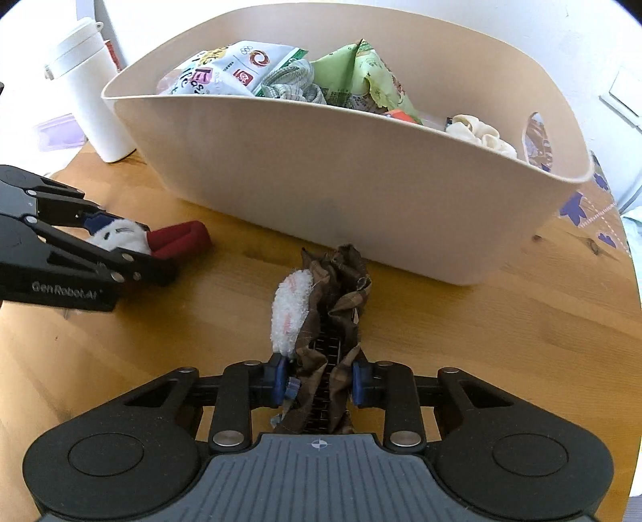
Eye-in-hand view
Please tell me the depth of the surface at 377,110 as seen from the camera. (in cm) 16.3 centimetres
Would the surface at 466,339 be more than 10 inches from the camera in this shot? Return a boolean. false
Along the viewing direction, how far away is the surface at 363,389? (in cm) 9.5 centimetres
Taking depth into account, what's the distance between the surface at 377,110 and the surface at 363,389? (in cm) 16.0 centimetres
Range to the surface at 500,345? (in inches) 6.4 inches
